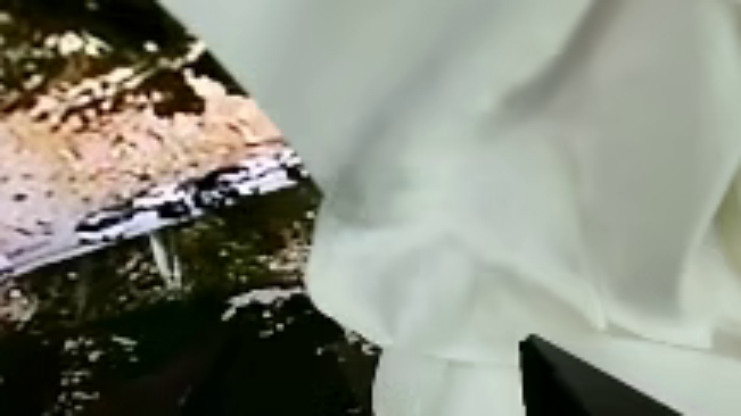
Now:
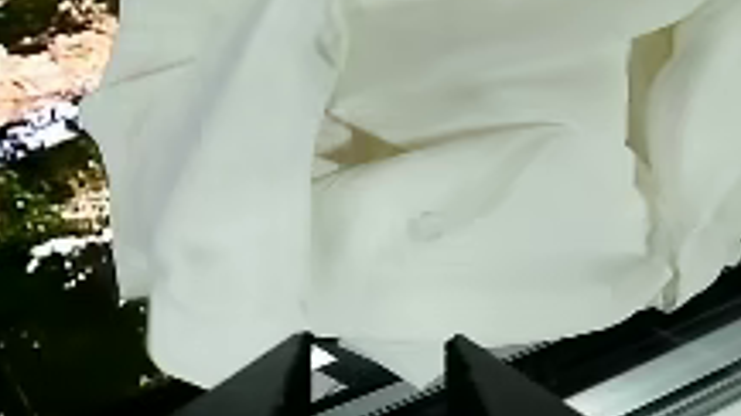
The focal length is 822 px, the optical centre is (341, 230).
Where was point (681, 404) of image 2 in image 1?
out of view
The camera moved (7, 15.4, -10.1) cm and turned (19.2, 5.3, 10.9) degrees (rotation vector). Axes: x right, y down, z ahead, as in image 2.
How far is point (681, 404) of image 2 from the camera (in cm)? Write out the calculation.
Match in image 1: out of view, so can't triangulate
Estimated depth ≈ 54.6 cm
